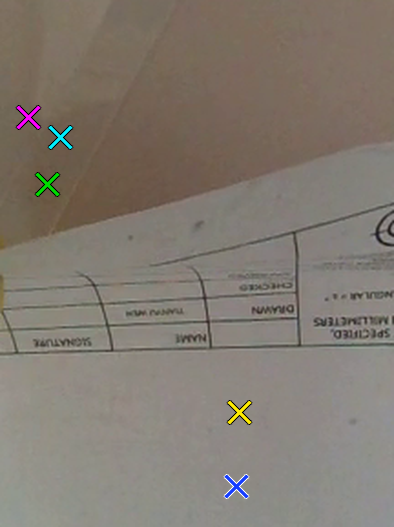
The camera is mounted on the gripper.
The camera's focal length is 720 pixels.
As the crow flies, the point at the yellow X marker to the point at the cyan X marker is 5 cm.
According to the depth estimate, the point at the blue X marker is 11 cm from the camera.
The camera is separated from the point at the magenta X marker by 12 cm.
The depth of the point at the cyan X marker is 12 cm.
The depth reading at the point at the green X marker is 12 cm.
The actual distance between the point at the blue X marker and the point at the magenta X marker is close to 7 cm.
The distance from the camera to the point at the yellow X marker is 11 cm.
